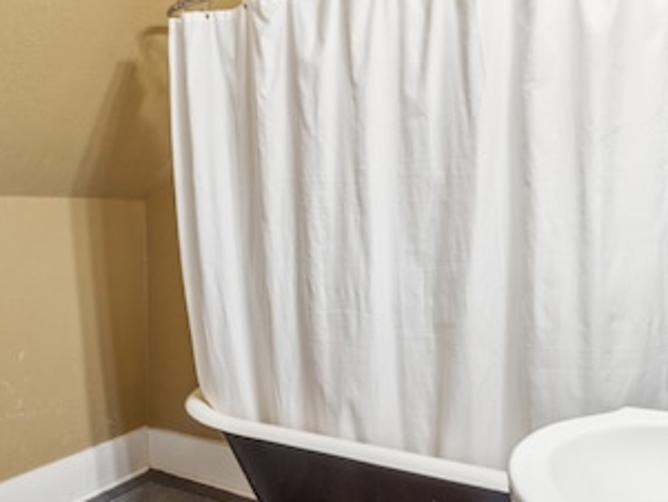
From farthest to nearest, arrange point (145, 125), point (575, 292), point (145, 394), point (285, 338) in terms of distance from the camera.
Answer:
point (145, 394), point (145, 125), point (285, 338), point (575, 292)

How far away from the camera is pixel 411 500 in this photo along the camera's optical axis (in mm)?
1667

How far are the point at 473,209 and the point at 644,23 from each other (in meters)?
0.53

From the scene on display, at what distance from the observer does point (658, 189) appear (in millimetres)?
1537

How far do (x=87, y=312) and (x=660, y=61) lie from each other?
2.10m

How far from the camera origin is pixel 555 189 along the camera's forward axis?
1599mm

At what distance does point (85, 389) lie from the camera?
252cm

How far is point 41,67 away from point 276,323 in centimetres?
110

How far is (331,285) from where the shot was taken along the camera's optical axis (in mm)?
1814

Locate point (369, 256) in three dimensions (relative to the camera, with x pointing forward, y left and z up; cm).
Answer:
(175, -8, -1)

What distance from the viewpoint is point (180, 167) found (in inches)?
79.0

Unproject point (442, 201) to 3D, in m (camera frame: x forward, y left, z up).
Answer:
(1.69, -0.26, 0.13)

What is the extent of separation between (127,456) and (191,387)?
1.42 ft

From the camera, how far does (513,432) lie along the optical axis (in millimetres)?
1702

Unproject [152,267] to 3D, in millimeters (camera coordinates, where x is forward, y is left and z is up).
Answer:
(2788, 844, -78)

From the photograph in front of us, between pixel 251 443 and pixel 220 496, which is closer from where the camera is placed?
pixel 251 443

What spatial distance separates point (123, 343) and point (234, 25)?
1503mm

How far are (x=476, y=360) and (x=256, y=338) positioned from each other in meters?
0.66

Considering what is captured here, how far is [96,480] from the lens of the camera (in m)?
2.55

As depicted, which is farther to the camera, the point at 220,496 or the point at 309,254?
the point at 220,496

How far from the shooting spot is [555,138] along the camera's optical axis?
1.60m

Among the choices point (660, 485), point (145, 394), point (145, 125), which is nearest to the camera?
point (660, 485)

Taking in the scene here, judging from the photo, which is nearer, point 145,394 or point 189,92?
point 189,92
